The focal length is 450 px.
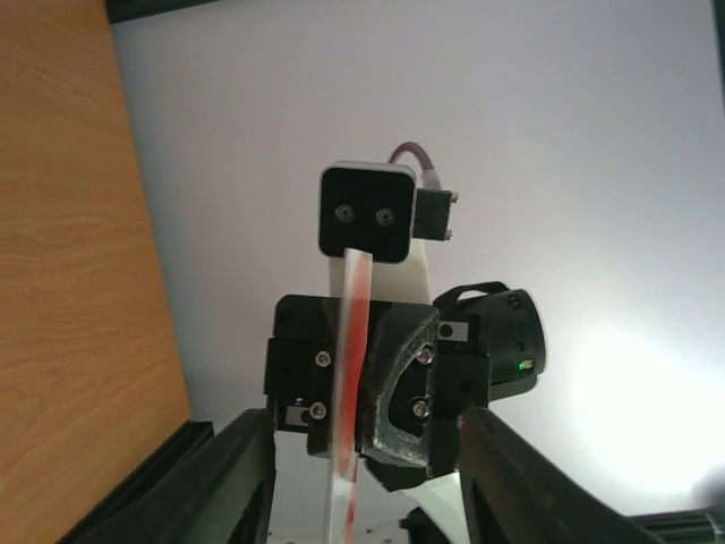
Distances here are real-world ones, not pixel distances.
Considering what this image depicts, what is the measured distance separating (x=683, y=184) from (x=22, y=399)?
3.057ft

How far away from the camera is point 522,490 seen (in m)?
0.062

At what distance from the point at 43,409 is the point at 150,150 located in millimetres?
470

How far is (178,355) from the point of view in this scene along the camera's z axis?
733 millimetres

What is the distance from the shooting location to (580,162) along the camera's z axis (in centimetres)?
71.2

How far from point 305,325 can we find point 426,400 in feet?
0.202

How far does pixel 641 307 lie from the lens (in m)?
0.723

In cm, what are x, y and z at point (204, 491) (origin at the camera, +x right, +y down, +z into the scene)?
(-2.2, 3.1, 6.2)

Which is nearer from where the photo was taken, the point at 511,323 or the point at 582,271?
the point at 511,323

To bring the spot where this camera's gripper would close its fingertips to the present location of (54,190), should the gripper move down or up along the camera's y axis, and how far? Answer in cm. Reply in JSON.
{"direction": "up", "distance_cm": 13.2}

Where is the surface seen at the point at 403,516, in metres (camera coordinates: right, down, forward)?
(0.081, 0.435, 0.790)

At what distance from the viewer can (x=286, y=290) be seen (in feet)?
2.532

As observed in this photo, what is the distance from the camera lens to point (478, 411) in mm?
88

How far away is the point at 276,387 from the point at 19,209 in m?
0.432

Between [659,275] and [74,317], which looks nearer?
[74,317]

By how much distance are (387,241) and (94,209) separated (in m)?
0.540

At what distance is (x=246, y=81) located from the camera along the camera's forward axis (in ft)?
2.442

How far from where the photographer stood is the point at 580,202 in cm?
71.8

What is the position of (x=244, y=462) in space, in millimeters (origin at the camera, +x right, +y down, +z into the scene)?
(-20, 33, 78)

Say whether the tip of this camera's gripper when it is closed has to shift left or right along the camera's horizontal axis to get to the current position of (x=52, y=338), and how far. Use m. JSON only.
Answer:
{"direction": "left", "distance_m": 0.334}

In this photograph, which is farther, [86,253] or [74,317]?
[86,253]

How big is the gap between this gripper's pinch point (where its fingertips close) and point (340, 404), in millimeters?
24

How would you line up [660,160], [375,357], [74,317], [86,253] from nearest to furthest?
[375,357], [74,317], [86,253], [660,160]

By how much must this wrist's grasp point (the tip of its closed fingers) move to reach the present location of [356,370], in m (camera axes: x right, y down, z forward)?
(-0.002, -0.007, 0.031)

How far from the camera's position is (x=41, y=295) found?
0.473 metres

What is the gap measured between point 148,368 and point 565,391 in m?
0.668

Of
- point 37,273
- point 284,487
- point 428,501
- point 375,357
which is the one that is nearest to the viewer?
point 375,357
